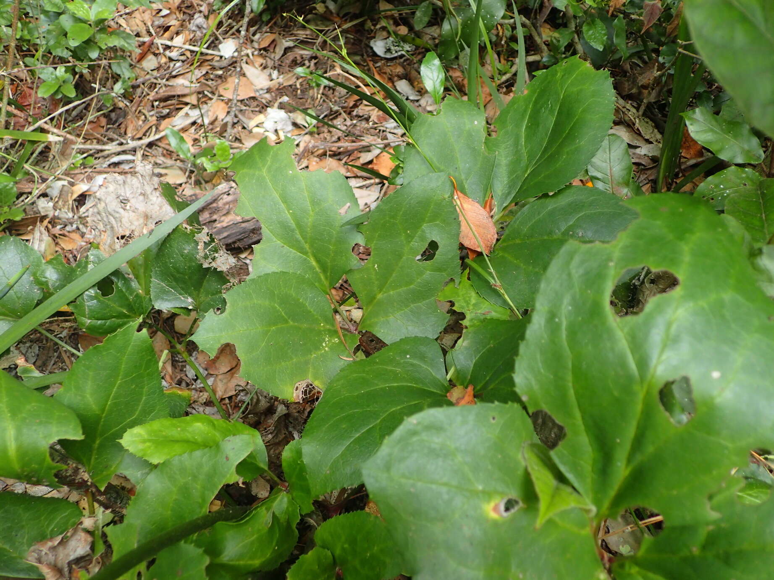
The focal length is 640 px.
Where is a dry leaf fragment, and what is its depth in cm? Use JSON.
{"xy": [474, 222], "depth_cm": 39.7}
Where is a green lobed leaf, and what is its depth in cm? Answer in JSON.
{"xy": [399, 263], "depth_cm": 37.7}
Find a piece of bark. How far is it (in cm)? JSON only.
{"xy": [226, 217], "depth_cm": 50.3}
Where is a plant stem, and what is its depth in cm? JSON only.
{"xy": [194, 369], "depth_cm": 41.9}
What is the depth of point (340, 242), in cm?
39.5
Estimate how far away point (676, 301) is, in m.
0.261
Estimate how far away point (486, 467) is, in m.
0.267
